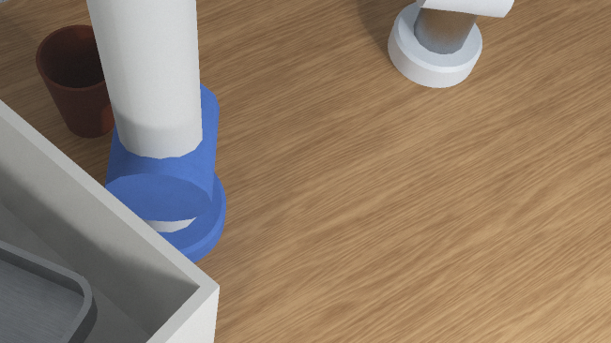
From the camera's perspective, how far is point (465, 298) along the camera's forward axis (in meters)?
0.674

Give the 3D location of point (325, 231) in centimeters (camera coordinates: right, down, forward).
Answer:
(1.8, 5.6, 68.6)

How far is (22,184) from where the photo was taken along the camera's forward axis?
0.539 metres

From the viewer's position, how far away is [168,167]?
514 millimetres

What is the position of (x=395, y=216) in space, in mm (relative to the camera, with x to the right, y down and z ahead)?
(86, 43, 705)

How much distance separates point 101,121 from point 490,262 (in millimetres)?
384

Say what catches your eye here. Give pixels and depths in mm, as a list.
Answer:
- cup [76,69]: 684 mm

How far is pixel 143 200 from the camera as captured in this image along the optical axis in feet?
1.789

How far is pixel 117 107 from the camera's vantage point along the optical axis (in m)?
0.475

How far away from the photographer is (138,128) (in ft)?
1.589

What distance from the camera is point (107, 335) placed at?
2.000ft

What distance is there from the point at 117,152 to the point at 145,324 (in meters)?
0.153

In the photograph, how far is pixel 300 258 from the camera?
26.39 inches
